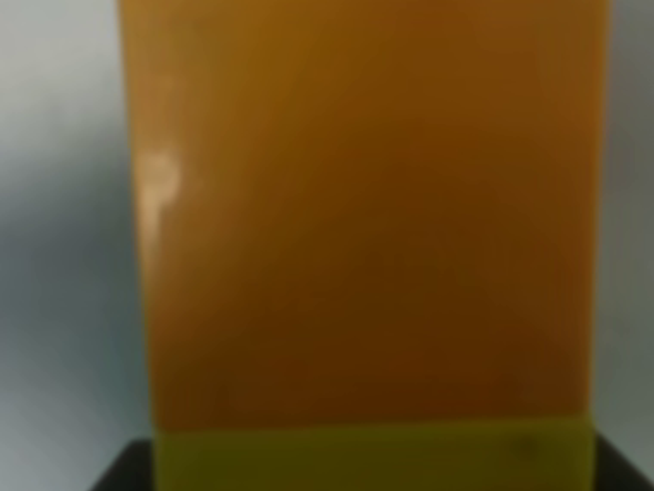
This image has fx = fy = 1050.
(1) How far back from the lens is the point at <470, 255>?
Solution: 102 millimeters
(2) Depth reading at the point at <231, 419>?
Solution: 106 millimeters
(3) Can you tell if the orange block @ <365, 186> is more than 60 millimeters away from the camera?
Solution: Yes
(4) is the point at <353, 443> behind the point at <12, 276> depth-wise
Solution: No
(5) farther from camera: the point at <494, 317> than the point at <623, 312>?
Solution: No
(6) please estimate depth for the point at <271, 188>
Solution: 100 millimeters
